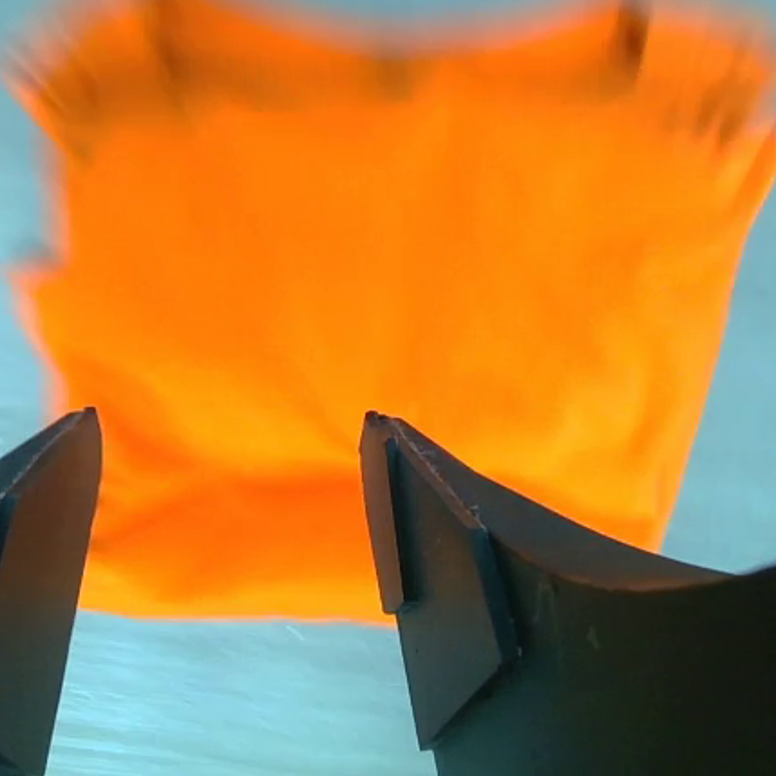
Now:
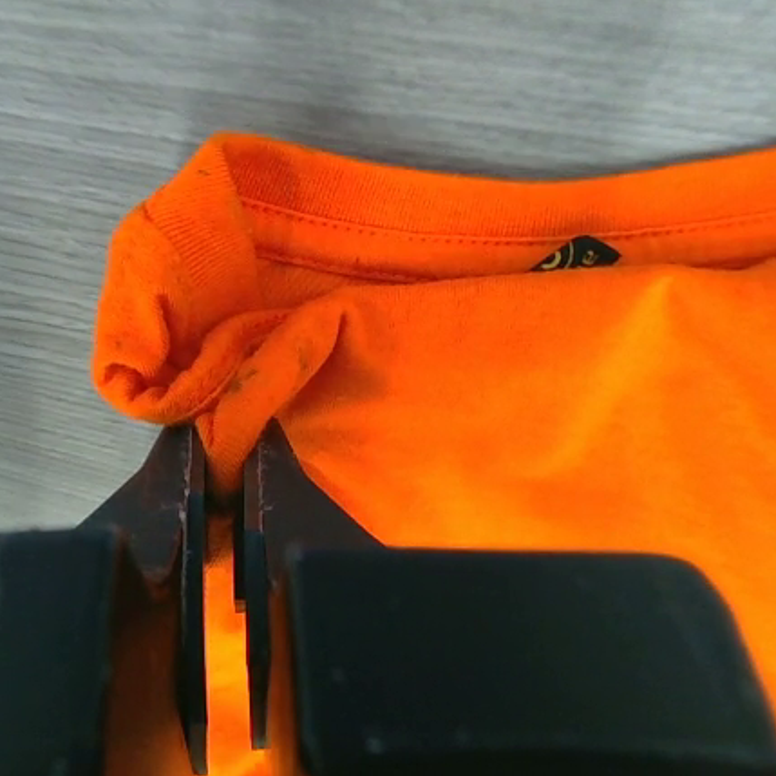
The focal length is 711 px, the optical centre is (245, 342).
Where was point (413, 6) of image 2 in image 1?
out of view
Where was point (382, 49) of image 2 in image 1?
out of view
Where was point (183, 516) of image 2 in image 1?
on the gripper
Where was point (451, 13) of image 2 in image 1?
out of view
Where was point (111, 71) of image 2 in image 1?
out of view
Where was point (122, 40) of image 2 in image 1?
out of view
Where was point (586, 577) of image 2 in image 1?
on the gripper
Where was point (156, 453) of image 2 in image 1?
on the gripper
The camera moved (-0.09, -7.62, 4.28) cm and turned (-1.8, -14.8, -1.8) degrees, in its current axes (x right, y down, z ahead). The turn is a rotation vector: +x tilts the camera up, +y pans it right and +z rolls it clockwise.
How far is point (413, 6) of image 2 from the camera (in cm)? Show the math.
Same point in image 1: out of view, so can't triangulate
Depth ≈ 14.2 cm
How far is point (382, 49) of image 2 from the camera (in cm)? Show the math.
Same point in image 1: out of view, so can't triangulate
Depth ≈ 14.6 cm
